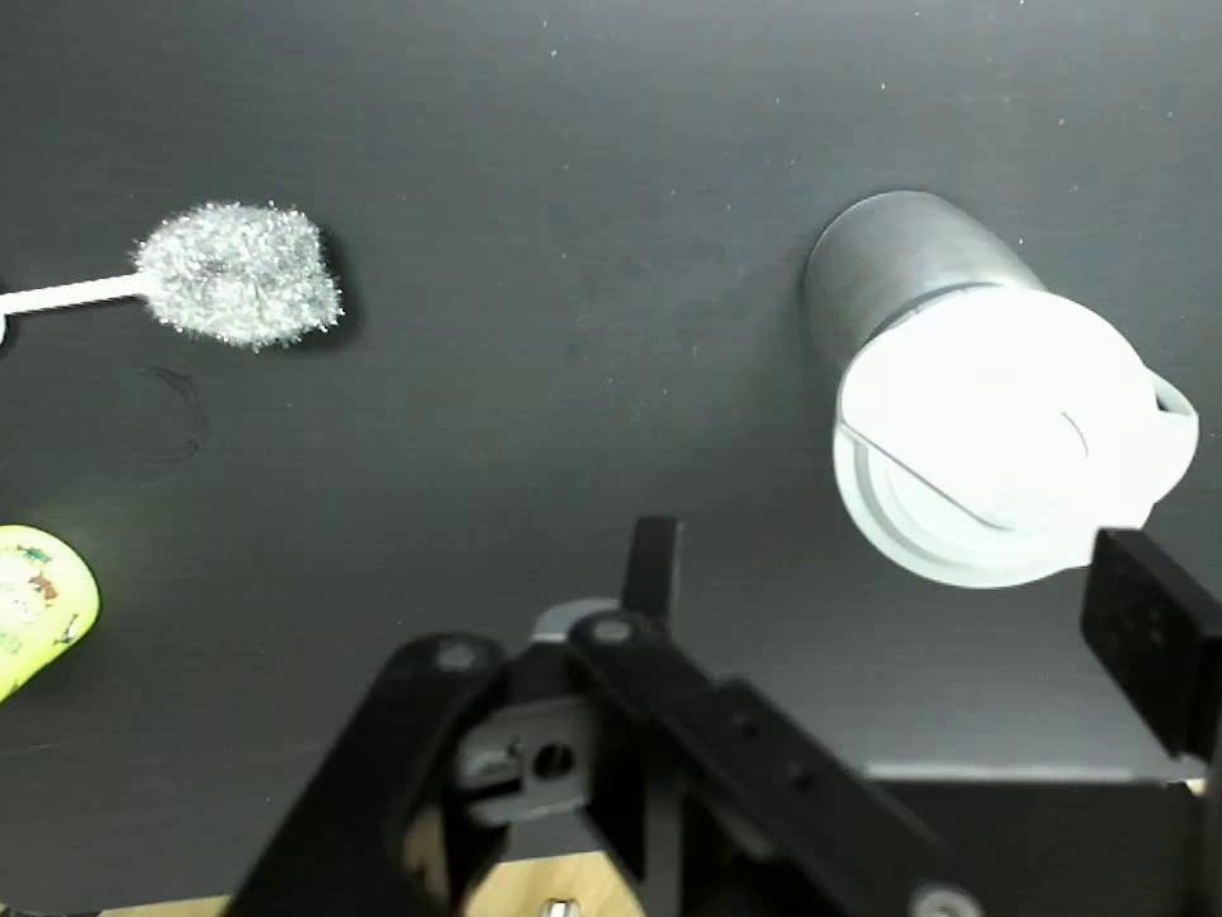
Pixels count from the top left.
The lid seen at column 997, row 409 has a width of 85 millimeters.
